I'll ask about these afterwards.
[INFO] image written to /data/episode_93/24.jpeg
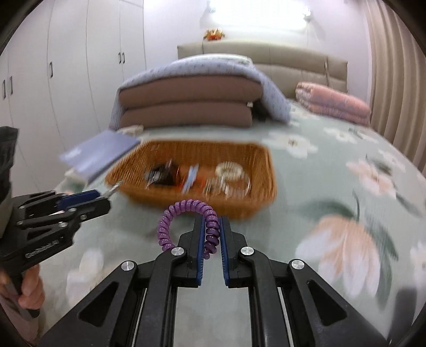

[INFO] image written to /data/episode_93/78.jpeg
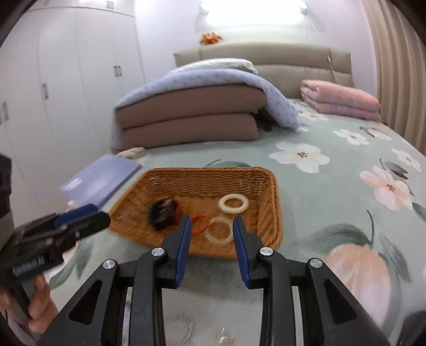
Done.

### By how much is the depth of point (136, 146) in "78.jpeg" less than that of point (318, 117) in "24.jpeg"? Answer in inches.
7.3 inches

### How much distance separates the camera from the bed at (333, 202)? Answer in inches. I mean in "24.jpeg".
around 10.1 inches

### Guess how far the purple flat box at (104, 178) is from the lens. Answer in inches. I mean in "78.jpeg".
around 17.4 inches

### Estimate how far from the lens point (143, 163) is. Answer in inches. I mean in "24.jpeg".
around 13.7 inches

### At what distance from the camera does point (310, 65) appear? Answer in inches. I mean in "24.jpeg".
around 44.6 inches

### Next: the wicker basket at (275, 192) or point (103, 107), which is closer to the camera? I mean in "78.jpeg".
the wicker basket at (275, 192)

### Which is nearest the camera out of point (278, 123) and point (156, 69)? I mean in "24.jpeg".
point (156, 69)

